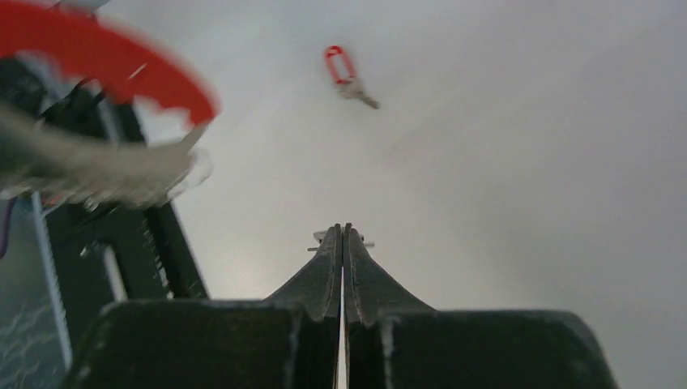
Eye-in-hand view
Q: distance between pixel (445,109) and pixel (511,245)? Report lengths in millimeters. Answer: 151
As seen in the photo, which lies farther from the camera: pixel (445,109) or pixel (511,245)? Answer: pixel (445,109)
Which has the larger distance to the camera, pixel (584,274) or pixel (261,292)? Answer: pixel (261,292)
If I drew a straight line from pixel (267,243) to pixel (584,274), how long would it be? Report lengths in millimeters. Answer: 287
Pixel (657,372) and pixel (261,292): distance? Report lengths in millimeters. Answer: 328
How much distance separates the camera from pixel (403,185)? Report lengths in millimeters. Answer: 346
